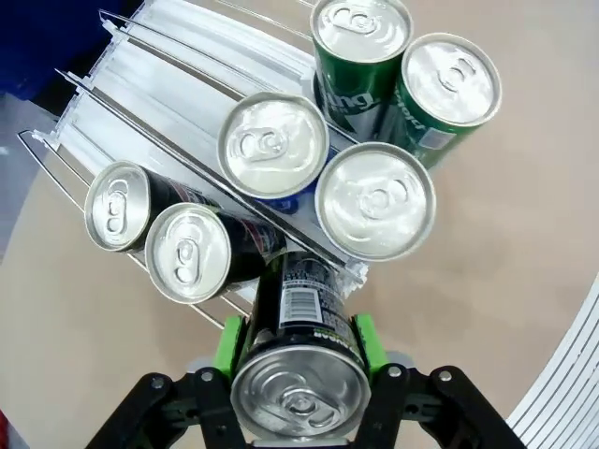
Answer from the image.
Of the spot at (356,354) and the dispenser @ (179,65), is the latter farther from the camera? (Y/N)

Y

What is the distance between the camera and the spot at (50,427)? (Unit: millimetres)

310

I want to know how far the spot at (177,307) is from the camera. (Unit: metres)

0.297

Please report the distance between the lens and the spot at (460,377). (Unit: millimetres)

97

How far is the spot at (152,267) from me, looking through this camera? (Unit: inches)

6.4

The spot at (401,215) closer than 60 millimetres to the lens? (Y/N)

N

